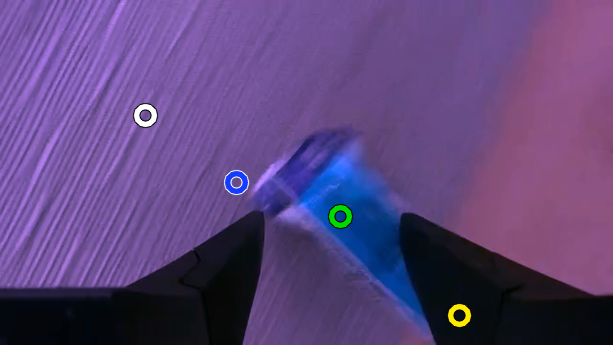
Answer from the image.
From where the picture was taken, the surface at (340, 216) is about 11.1cm away.
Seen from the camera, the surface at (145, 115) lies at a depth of 11.2cm.
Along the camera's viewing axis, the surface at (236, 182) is 11.7cm out.
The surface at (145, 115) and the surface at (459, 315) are 11.7cm apart.
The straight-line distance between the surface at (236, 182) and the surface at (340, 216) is 4.1cm.
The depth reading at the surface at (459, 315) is 7.3cm.
